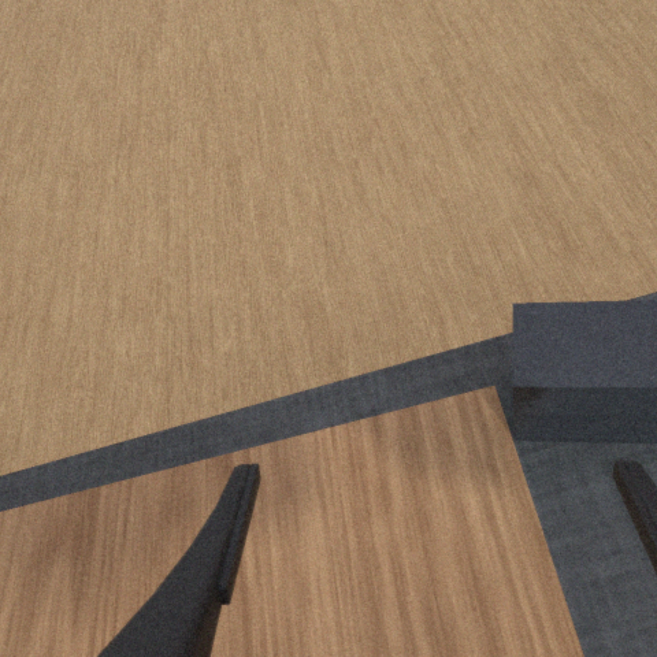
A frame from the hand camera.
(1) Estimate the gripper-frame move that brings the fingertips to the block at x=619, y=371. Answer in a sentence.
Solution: The hand-frame displacement from the fingertips to the block at x=619, y=371 is 5.1 cm to the right, 0.3 cm up and 3.5 cm forward.
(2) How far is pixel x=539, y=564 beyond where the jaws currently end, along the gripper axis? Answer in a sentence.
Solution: The approach-axis offset between the TCP and pixel x=539, y=564 is 1.6 cm.
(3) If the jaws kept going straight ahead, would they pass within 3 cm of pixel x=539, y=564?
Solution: No
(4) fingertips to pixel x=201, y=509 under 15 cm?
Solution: Yes
